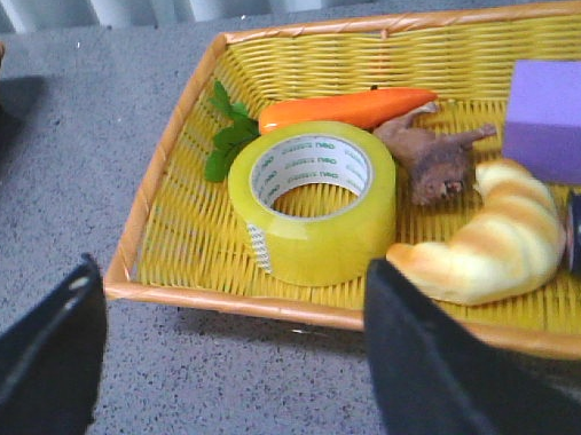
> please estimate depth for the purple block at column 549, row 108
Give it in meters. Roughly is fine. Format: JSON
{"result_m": 0.35}
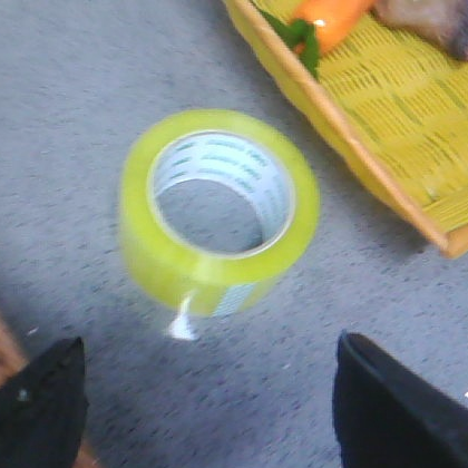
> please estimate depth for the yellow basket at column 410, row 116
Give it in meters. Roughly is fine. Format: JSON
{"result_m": 0.40}
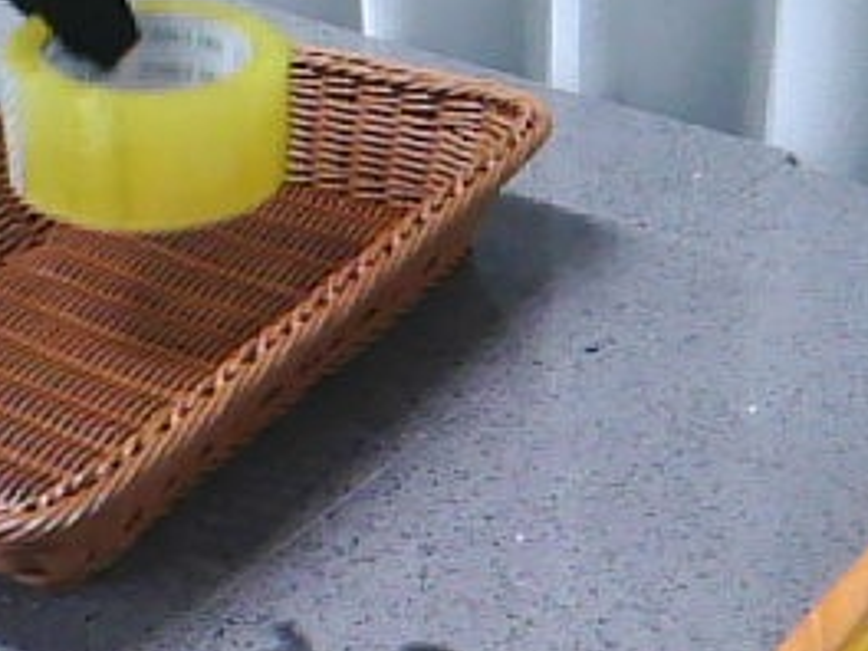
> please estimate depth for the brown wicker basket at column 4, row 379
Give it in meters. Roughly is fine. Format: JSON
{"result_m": 0.65}
